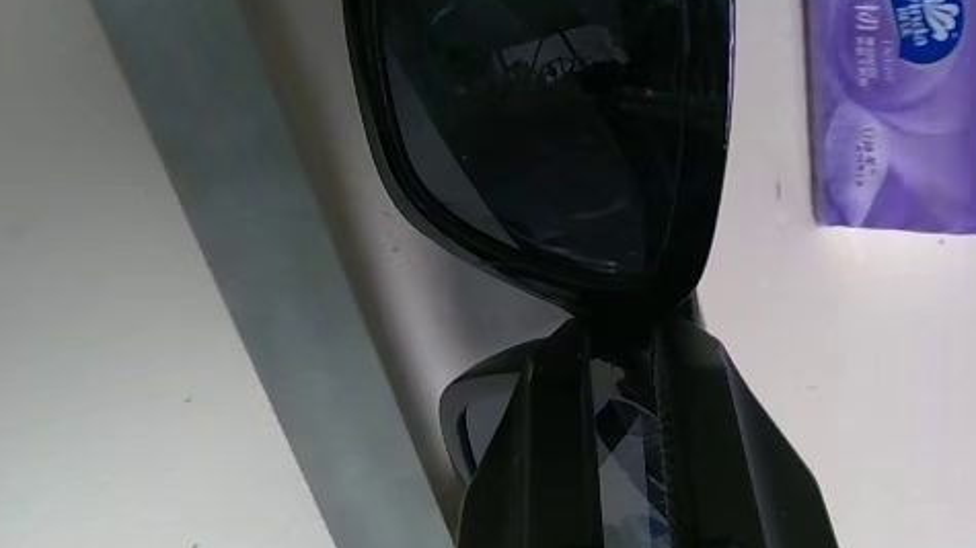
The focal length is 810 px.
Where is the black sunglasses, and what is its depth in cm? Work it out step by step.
Pixel: (545, 56)
Opposite edges: (352, 65), (730, 65)
Apparent size = 730 - 352 = 378 px
True size ~ 5.7 cm
Distance from the camera = focal length * true size / apparent size = 810 * 5.7 / 378 = 12.2 cm
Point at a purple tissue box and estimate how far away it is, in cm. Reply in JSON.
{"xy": [966, 19], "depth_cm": 20.5}
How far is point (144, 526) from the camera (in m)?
0.174
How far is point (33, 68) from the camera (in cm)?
15.4
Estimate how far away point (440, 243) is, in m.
0.133
